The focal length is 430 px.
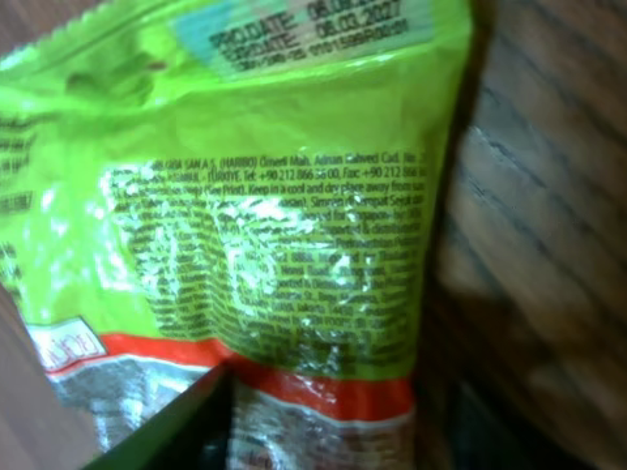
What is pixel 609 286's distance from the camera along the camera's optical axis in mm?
76

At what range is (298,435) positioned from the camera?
0.090 meters

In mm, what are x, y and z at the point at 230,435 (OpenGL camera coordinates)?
(-18, -43, -93)

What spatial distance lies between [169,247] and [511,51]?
0.077 metres

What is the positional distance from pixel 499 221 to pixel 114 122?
0.083 m

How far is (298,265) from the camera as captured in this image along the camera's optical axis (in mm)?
79

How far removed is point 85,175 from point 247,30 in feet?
0.151

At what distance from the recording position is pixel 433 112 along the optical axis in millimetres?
73

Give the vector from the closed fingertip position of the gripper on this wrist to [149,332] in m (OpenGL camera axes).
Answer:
(-0.043, 0.012, -0.004)

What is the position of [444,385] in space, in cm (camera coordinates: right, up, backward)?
(3.2, -3.6, -10.0)

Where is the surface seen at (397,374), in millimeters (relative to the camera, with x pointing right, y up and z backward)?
(17, -27, -82)

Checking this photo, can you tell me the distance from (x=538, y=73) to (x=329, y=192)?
0.044 meters

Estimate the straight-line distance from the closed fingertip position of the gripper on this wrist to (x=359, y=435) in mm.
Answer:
12

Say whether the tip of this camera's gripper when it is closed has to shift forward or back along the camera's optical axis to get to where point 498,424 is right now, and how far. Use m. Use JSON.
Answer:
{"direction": "back", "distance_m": 0.030}

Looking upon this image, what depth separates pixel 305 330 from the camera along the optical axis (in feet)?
0.270

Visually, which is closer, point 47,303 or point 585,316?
point 585,316

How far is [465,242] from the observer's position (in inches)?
3.50

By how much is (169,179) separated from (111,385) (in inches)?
2.37

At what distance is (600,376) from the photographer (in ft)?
0.265

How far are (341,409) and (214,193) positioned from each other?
4.9 centimetres

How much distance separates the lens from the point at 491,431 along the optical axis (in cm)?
6.7

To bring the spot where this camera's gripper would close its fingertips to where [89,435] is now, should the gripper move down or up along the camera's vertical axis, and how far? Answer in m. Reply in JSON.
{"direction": "down", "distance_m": 0.060}

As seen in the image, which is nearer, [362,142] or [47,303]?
[362,142]

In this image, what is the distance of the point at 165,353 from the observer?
0.327ft
